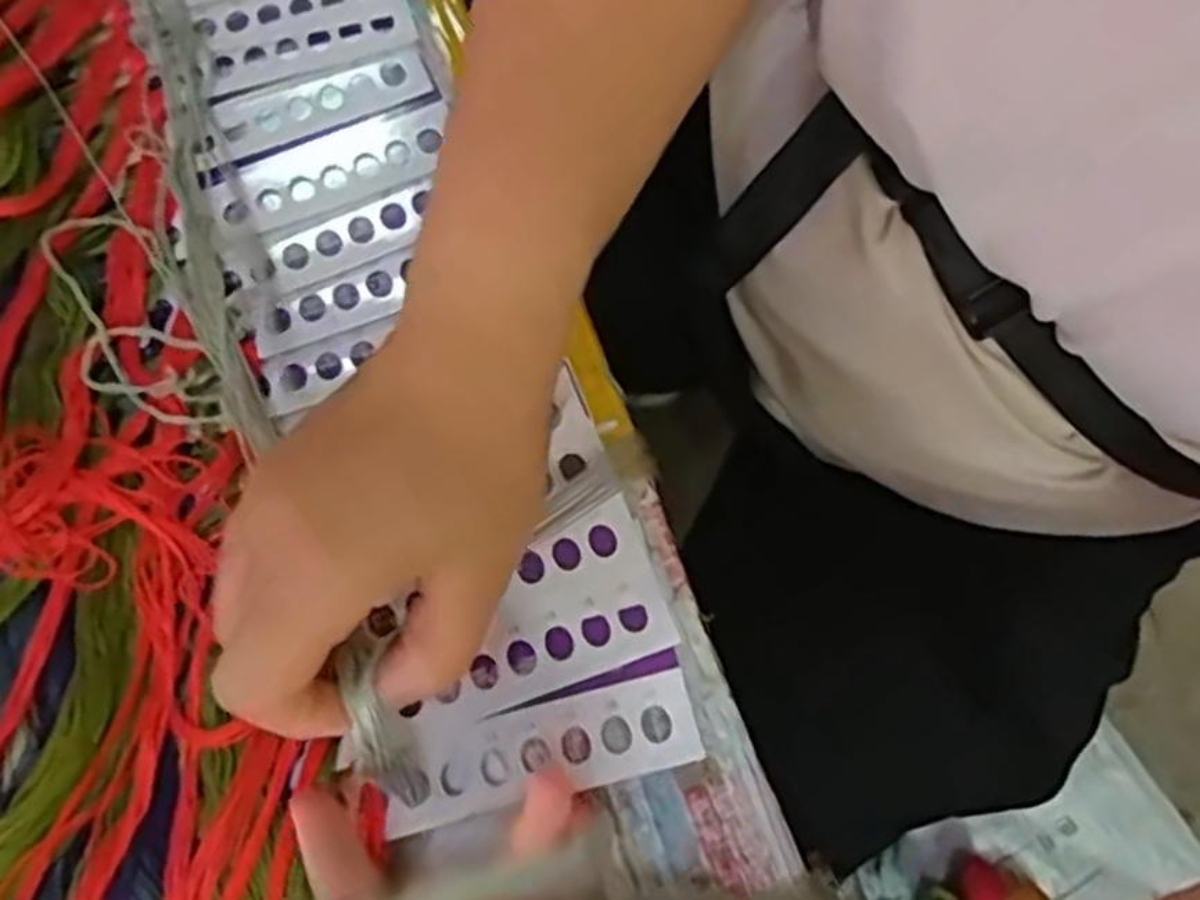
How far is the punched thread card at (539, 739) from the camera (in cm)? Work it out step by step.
Edge pixels: (389, 800), (696, 722)
Real size ≈ 10.4 cm
Apparent size = √((696 - 389)² + (800 - 722)²) = 317 px
Focal length ≈ 960 px
Distance from the camera = focal length · real size / apparent size = 960 · 10.4 / 317 = 31.5 cm
